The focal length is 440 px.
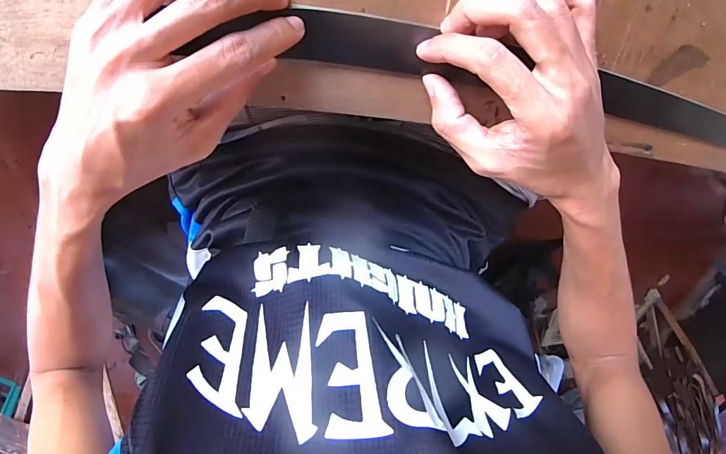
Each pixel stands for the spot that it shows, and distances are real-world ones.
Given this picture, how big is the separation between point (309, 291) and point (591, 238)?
7.66 inches

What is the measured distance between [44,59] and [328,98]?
7.21 inches

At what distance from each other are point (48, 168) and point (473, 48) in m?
0.23

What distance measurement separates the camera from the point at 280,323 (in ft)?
0.93

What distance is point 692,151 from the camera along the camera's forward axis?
30.3cm

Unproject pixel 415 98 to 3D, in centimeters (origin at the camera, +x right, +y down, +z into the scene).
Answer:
(3.1, -7.4, 24.4)

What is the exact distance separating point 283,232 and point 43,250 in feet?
0.63

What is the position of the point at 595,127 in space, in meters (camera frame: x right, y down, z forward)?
(0.129, -0.051, 0.211)

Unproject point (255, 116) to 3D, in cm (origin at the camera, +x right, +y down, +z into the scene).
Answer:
(-10.5, -10.7, 40.6)

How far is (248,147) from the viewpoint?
15.05 inches

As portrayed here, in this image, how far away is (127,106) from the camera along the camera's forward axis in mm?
151

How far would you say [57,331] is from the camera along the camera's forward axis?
25.5cm

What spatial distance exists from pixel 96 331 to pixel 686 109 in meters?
0.51

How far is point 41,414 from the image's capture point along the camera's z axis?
236 millimetres

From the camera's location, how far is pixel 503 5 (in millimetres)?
178

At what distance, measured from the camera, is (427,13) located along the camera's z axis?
0.21 metres

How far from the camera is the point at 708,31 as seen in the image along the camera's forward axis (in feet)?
0.73
